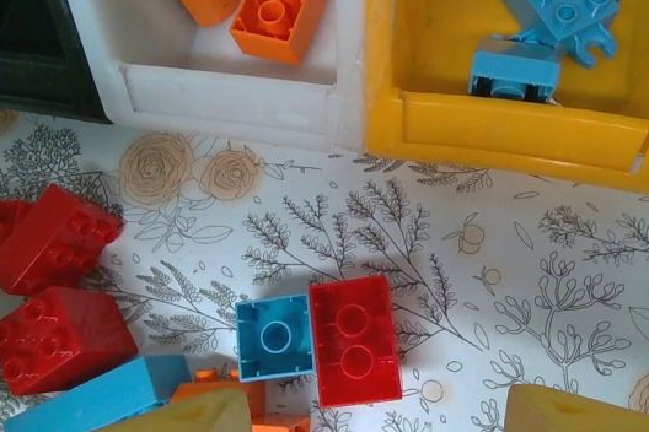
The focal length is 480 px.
Does the yellow bin @ column 627, row 128 come after or before the image centre in a left-to-right scan? -> after
In a mirror-image copy of the picture, is the red lego @ column 55, row 244 farther left than the red block @ column 359, row 368? -> no
After mirroring the image left-to-right, would the red block @ column 359, row 368 sit to the left or right of the red lego @ column 55, row 244? -> left
In a Cartesian frame with y pointing up over the image, would subtracting the y of the red lego @ column 55, row 244 from the y of the small blue lego @ column 274, row 325 give a negative or positive number? -> negative
